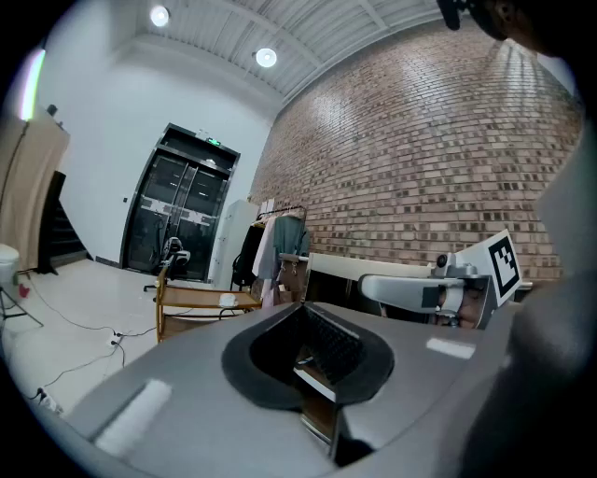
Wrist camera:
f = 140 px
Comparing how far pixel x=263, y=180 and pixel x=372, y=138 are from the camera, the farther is pixel x=263, y=180.
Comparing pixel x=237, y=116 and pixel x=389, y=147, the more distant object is pixel x=237, y=116.
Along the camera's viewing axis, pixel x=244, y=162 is 3.33 metres out.
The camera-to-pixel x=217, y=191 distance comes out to 3.09 metres.
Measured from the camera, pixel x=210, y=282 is 2.84 metres away.
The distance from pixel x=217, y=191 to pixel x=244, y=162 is 1.04 metres.
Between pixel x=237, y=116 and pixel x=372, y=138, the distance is 3.88 metres.
